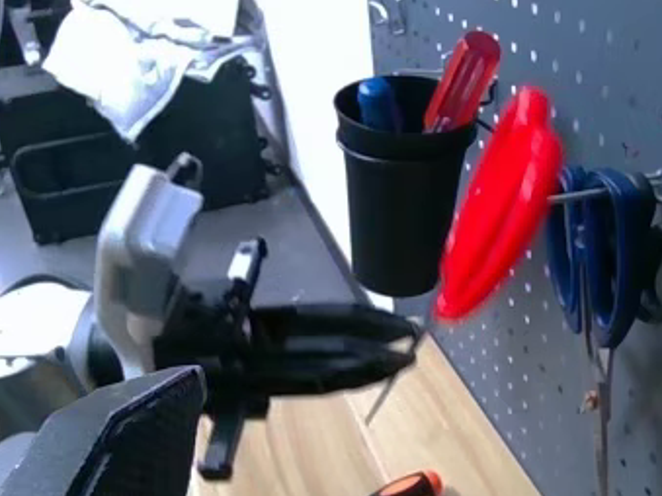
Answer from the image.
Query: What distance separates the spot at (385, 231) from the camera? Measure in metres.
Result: 0.457 m
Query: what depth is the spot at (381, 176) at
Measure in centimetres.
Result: 43.6 cm
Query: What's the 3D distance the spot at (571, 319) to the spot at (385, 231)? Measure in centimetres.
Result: 13.6 cm
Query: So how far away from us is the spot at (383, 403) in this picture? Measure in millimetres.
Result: 640 mm
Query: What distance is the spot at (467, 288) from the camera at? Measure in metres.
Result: 0.300 m
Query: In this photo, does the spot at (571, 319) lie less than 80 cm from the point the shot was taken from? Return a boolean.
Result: true
